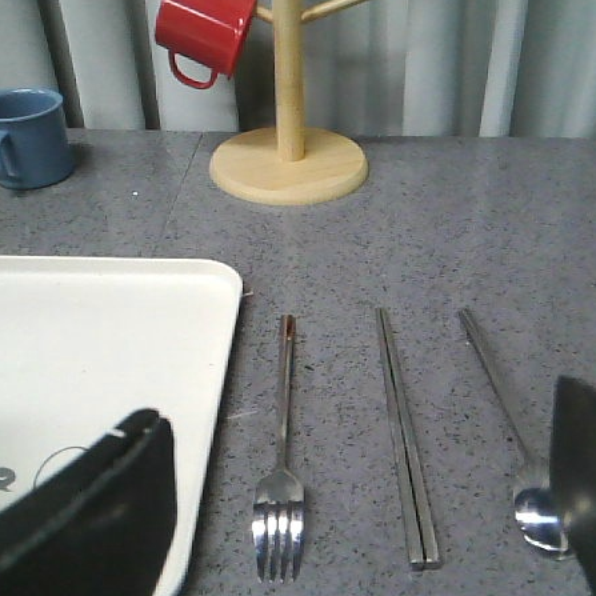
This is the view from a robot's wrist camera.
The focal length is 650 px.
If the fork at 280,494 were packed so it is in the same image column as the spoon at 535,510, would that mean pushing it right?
Yes.
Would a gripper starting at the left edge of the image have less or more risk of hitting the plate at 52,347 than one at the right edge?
More.
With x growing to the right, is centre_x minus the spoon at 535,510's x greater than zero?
No.
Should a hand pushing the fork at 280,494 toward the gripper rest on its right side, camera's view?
No.
